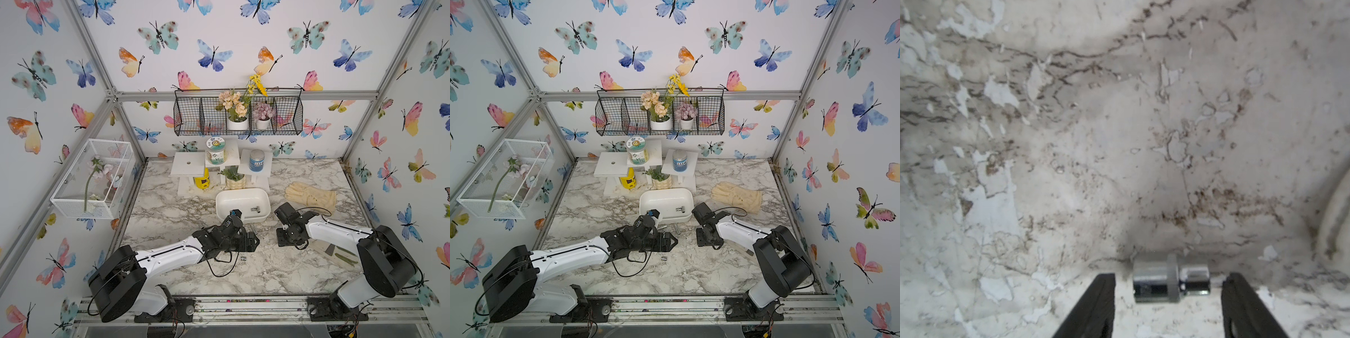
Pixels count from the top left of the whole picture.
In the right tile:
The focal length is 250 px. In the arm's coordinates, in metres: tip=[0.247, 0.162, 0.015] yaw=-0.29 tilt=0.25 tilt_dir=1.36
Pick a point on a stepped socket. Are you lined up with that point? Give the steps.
Stepped socket: pixel (1169, 284)
Going straight down, the gripper lands at: (1162, 290)
Error right in the picture: about 0.002 m
Error up in the picture: about 0.005 m
Picture right, in the arm's axes = (cos(yaw), sin(yaw)) = (cos(-0.29), sin(-0.29)) = (0.958, -0.286)
Picture up, in the arm's axes = (-sin(yaw), cos(yaw)) = (0.286, 0.958)
Move = error right * picture right + error up * picture up = 0.002 * (0.958, -0.286) + 0.005 * (0.286, 0.958) = (0.003, 0.004) m
Goal = tip + move = (0.247, 0.162) + (0.003, 0.004) = (0.250, 0.166) m
Distance to move = sqrt(0.003^2 + 0.004^2) = 0.005 m
Lined up (within 0.02 m)? 0.005 < 0.02, so yes
